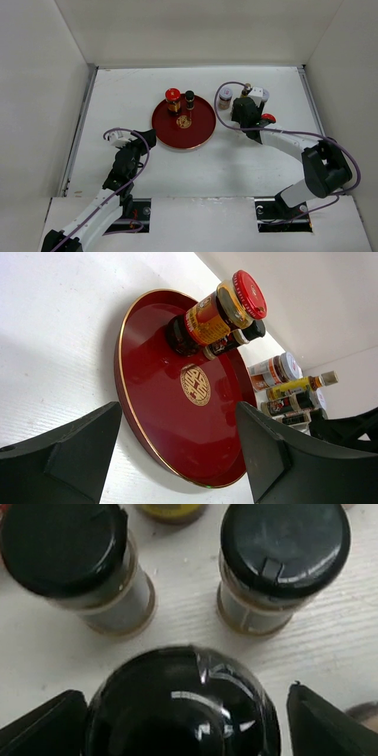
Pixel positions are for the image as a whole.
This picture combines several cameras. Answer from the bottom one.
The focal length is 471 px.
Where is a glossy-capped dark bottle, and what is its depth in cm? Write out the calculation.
Position in the image: (180, 748)
Opposite edges: (85, 744), (280, 744)
Size in the image = 280 − 85 = 195 px
Physical size ≈ 5.2 cm
Distance from the camera = focal length × physical size ÷ size in the image = 471 × 5.2 ÷ 195 = 12.6 cm
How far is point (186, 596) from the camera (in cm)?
25.0
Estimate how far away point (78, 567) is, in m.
0.145
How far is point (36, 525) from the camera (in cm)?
14.7
